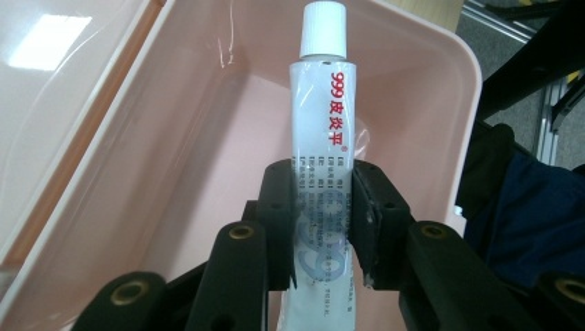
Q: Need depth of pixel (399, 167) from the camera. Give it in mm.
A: about 209 mm
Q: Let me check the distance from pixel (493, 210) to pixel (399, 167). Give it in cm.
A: about 19.1 cm
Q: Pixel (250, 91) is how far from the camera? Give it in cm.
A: about 26.0 cm
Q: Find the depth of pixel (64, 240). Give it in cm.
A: about 12.0 cm
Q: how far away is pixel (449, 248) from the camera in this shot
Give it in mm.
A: about 65 mm
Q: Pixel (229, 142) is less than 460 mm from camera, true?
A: yes
